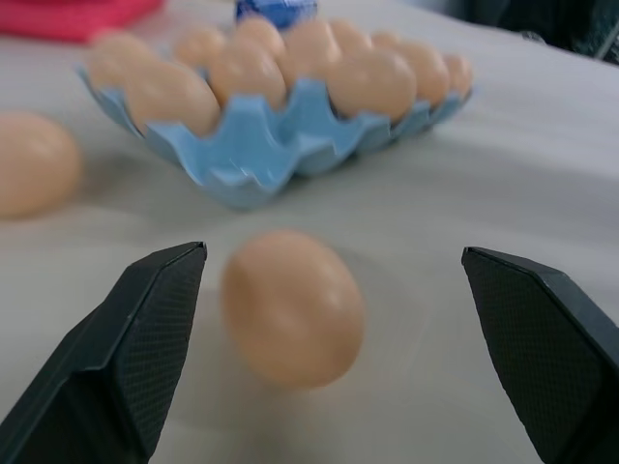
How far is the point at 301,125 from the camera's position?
0.208 meters

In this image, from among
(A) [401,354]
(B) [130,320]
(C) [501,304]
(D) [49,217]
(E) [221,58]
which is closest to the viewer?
(B) [130,320]

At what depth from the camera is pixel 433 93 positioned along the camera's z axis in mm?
238

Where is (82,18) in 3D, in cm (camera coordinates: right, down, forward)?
(-19.2, -18.3, 32.0)

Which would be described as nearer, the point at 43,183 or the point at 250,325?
the point at 250,325

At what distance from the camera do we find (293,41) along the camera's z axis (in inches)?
9.93

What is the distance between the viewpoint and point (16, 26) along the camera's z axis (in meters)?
0.325

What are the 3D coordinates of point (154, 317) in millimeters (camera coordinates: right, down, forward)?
(-28, 15, 69)

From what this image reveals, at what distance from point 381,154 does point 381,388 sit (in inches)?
6.25

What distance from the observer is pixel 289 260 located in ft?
0.354

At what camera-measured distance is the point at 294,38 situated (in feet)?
0.902

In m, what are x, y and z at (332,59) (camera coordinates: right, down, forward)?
(0.015, -0.106, 0.231)

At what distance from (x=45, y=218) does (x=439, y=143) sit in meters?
0.234

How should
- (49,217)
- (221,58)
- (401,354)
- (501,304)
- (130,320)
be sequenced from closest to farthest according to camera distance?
(130,320) < (501,304) < (401,354) < (49,217) < (221,58)

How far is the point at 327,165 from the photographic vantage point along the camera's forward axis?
19.7 cm

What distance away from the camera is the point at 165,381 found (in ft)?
0.243

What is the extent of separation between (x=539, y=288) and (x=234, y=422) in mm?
82

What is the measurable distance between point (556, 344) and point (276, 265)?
0.222ft

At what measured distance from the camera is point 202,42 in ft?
0.730

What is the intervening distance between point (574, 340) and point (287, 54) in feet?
0.768

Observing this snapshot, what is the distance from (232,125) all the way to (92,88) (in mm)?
84

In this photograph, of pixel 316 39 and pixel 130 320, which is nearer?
pixel 130 320

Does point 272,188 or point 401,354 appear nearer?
point 401,354
